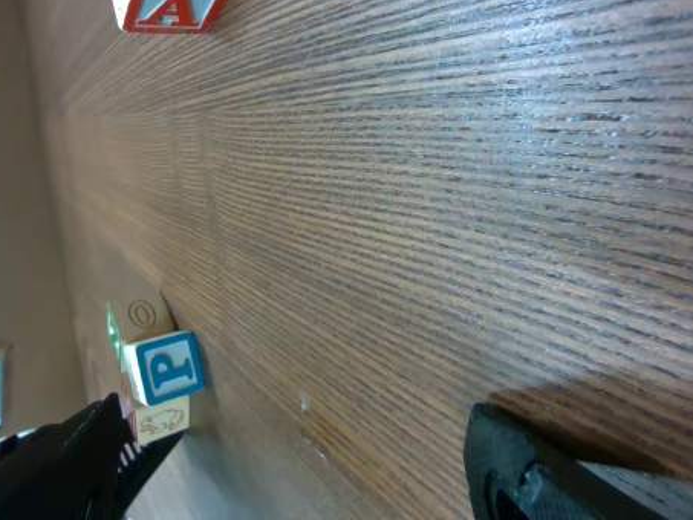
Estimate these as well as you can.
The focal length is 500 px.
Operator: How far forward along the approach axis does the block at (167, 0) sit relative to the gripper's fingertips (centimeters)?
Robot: Approximately 9.1 cm.
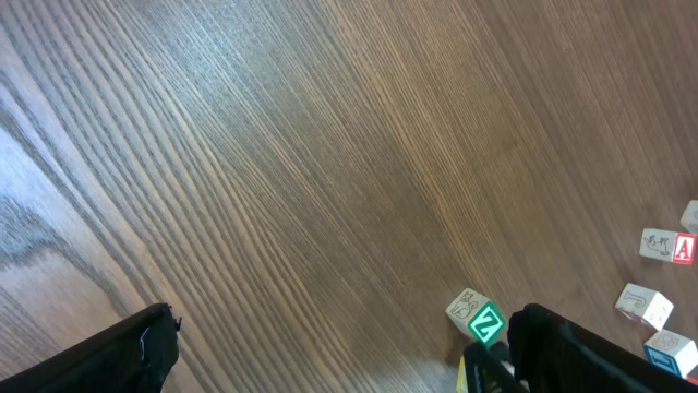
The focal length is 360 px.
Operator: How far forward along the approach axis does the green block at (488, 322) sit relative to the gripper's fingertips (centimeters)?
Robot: Approximately 14.2 cm.
